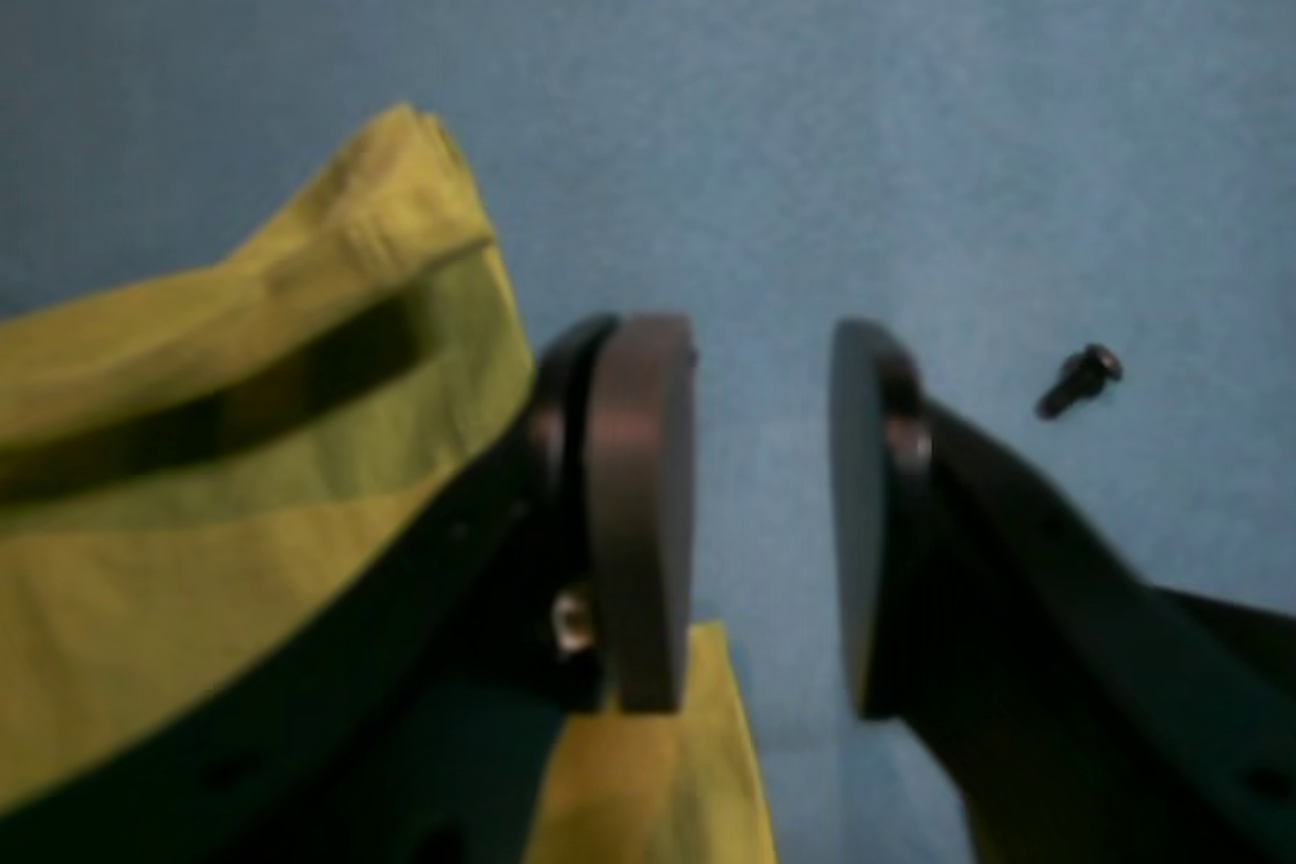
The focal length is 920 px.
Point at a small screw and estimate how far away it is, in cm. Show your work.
Location: (1090, 373)
Edges: (1036, 407), (1114, 355)
Apparent span = √((1114 - 1036)² + (407 - 355)²) = 94 px
True span ≈ 1.7 cm
Distance = focal length · true span / apparent span = 920 · 1.7 / 94 = 16.6 cm
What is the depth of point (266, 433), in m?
0.182
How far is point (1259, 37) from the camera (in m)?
0.185
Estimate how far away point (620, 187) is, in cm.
18.5
